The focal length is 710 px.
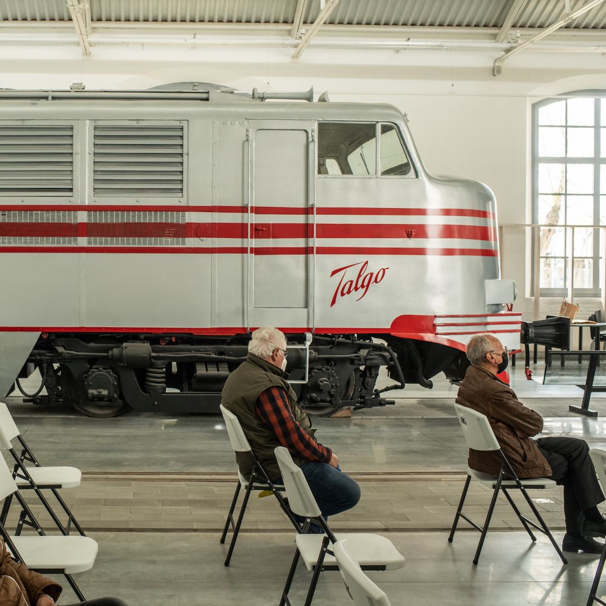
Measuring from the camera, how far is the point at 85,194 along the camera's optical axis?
22.7ft

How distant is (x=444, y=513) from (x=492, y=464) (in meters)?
0.74

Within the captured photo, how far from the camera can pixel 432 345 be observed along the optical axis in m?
7.48

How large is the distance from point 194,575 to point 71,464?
246 centimetres

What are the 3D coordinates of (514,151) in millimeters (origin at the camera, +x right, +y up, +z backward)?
(4002, 2865, -13445)

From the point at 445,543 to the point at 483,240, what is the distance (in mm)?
4143

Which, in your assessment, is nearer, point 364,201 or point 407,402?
point 364,201

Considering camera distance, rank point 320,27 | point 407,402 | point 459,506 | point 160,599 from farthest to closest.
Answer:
point 320,27
point 407,402
point 459,506
point 160,599

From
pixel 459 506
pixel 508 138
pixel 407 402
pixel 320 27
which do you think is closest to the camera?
pixel 459 506

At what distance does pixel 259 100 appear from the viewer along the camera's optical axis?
7309mm

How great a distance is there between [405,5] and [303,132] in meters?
6.67

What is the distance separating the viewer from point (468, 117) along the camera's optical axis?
522 inches

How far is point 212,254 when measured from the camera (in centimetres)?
693

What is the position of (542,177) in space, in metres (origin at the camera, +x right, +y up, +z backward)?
(4.80, 2.52, -14.24)

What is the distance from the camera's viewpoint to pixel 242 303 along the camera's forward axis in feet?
22.8

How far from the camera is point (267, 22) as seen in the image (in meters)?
12.4

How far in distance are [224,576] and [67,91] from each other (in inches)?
217

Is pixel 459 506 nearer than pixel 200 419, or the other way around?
pixel 459 506

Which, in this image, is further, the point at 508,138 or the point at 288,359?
the point at 508,138

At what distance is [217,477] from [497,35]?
10.6m

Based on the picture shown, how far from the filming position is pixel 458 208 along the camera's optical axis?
718cm

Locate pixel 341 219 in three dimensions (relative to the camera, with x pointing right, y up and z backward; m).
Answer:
(0.38, 0.82, -6.98)

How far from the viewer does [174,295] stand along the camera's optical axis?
6.95 metres
